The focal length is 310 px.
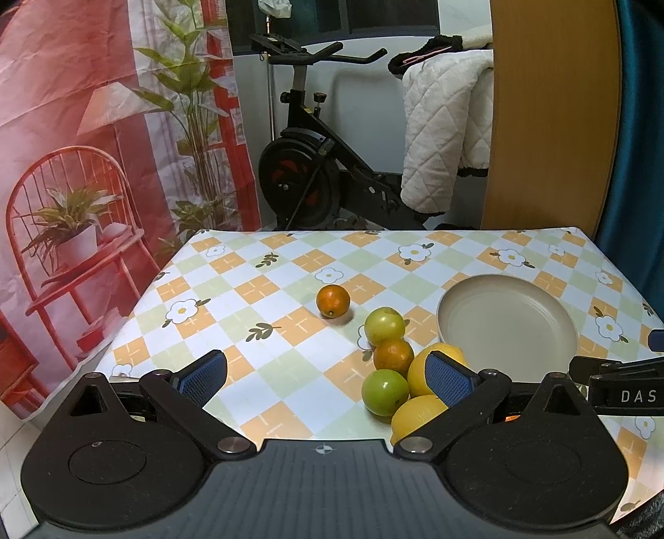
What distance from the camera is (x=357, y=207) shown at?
1.347 m

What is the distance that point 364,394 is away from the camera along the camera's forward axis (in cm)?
27.8

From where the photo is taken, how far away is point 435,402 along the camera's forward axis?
239mm

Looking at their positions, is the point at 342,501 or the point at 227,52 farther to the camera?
the point at 227,52

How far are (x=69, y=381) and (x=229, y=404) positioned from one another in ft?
2.704

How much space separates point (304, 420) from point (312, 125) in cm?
118.2

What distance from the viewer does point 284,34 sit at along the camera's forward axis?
4.232 feet

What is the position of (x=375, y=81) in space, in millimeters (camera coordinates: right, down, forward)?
(229, -894, 1171)

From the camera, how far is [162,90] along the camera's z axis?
724 millimetres

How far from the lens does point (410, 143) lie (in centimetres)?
83.8

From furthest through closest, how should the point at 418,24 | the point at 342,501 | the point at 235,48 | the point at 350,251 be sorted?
the point at 235,48, the point at 418,24, the point at 350,251, the point at 342,501

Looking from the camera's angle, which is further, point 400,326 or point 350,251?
point 350,251

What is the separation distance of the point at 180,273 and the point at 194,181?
1.839 feet

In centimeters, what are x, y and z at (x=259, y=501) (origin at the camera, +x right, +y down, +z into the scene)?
(-1.1, 3.8, 4.3)

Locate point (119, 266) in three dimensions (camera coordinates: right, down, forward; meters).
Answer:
(-0.632, -0.044, 0.808)

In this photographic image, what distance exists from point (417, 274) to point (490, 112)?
61.2 cm

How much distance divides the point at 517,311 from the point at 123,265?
1000 mm

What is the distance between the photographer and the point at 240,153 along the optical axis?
107.1cm

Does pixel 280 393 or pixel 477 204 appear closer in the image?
pixel 280 393

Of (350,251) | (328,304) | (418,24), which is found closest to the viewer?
(328,304)

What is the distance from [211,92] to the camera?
87.0 centimetres

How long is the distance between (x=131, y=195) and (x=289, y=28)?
4.195 ft

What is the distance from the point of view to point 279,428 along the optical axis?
285 millimetres
